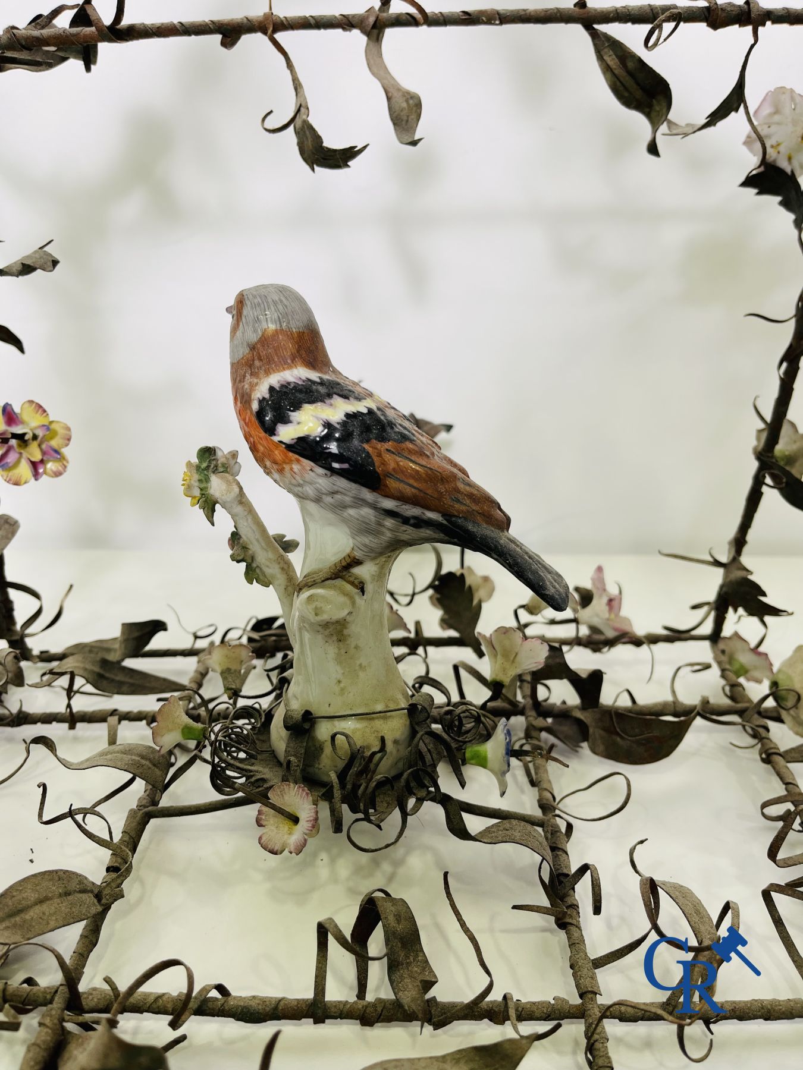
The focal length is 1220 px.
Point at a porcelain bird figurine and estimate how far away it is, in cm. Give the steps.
Location: (355, 452)
Edge pixels: (230, 333), (561, 609)
Apparent size = √((561 − 230)² + (609 − 333)²) = 431 px
True size ≈ 12.1 cm
Depth = focal length × true size ÷ apparent size = 1220 × 12.1 ÷ 431 = 34.3 cm
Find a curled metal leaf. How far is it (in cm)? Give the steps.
Location: (303, 123)
Edge pixels: (264, 16), (333, 170)
Apparent size = √((333 − 264)² + (170 − 16)²) = 169 px
True size ≈ 5.2 cm
Depth = focal length × true size ÷ apparent size = 1220 × 5.2 ÷ 169 = 37.5 cm
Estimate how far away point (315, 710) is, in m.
0.369
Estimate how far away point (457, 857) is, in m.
0.373
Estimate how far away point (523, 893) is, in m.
0.360
